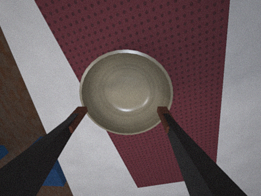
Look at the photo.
farther item, the bowl @ <125, 91> vs the spot at pixel <146, 48>	The bowl @ <125, 91>.
measured depth of the spot at pixel <109, 74>	0.148 m.
the spot at pixel <145, 103> camera distance	0.170 m.
depth to the spot at pixel <168, 0>	0.117 m.
depth to the spot at pixel <51, 76>	0.158 m.
the spot at pixel <14, 99> observed depth	1.189 m.
distance camera to the spot at pixel <88, 80>	0.135 m.
